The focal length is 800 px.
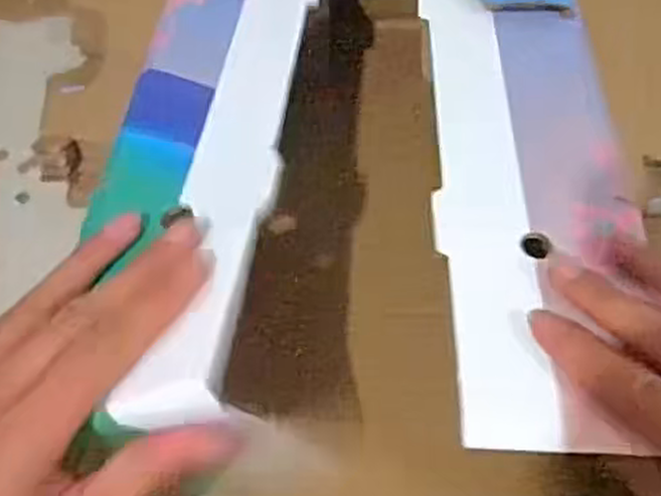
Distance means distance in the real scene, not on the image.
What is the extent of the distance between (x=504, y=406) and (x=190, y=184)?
16.5 cm

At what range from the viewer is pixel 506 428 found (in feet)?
0.958

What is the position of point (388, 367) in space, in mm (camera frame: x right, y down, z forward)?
(30, 61, 414)

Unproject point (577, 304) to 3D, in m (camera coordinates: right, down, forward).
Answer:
(0.099, 0.022, 0.318)

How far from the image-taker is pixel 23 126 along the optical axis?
1065mm

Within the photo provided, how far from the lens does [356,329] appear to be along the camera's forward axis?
42.5 cm

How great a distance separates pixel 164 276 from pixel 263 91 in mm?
124

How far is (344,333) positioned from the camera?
1.388ft

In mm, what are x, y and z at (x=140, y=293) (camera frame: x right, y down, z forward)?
(-70, 16, 303)

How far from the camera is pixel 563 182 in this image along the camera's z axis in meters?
0.369

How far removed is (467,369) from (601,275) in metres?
0.074

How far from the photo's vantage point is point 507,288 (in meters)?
0.327

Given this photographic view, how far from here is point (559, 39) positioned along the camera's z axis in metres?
0.436

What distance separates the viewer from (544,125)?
396mm

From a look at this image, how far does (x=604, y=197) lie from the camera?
364 mm
